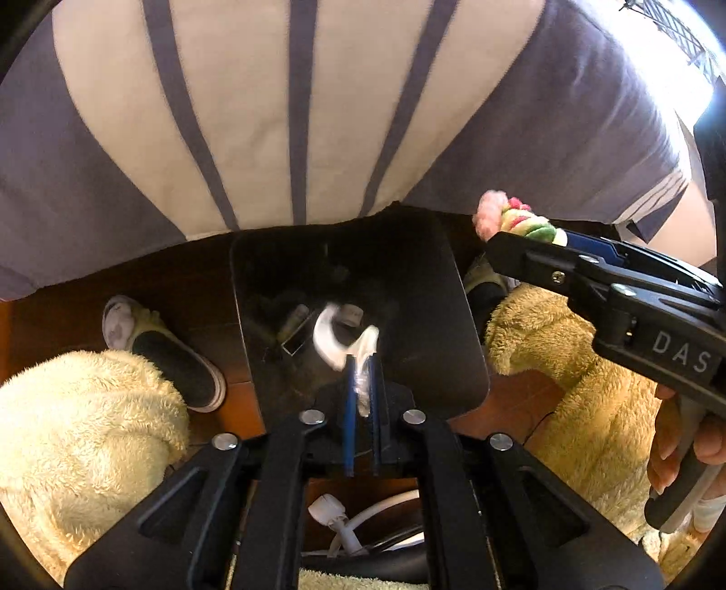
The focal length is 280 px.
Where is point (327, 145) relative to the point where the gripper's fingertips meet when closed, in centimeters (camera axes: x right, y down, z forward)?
(-2.0, -11.5, 0.6)

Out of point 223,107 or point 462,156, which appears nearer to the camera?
point 223,107

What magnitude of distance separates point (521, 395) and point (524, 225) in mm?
512

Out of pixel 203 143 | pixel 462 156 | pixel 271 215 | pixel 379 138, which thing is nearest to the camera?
pixel 203 143

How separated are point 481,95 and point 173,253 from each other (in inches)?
18.13

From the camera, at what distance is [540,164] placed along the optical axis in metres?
0.179

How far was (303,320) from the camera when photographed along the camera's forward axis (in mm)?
382

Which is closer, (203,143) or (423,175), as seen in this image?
(203,143)

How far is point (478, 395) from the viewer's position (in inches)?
9.12

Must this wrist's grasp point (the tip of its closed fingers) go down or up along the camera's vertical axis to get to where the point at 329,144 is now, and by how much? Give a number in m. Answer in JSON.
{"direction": "up", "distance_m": 0.115}

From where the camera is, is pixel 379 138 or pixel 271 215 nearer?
pixel 379 138

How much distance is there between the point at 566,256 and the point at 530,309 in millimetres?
285

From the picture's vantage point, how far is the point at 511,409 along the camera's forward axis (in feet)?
1.557

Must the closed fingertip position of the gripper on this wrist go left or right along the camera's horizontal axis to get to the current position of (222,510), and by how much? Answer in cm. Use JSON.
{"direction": "left", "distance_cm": 3.3}

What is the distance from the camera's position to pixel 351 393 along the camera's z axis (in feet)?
0.304

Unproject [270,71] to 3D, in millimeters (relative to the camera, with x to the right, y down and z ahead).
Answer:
(-38, -89, 81)

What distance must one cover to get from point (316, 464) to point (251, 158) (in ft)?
0.474

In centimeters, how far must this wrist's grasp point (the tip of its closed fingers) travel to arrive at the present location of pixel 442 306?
16.7

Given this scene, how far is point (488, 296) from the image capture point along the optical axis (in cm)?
43.9

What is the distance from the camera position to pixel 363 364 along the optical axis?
0.381 feet

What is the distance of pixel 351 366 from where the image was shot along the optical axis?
11.3 cm

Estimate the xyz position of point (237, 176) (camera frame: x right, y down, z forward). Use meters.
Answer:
(-0.074, -0.068, 0.141)

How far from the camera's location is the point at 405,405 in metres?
0.086

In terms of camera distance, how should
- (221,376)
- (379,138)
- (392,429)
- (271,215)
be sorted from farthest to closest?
(221,376) > (271,215) > (379,138) > (392,429)

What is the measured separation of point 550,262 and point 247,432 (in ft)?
1.397

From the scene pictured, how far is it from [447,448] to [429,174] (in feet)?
0.612

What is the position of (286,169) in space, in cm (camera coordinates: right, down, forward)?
(-4.6, -7.2, 14.8)
